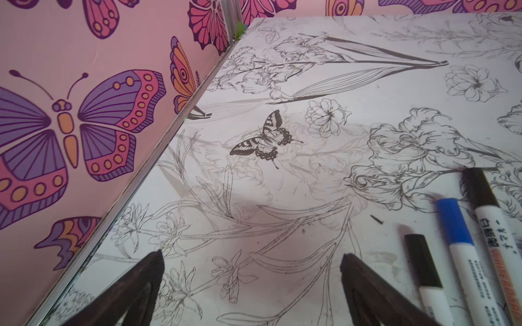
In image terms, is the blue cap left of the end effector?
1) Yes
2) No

2

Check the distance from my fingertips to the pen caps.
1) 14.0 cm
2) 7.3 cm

1

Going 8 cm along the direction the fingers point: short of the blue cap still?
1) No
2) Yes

1

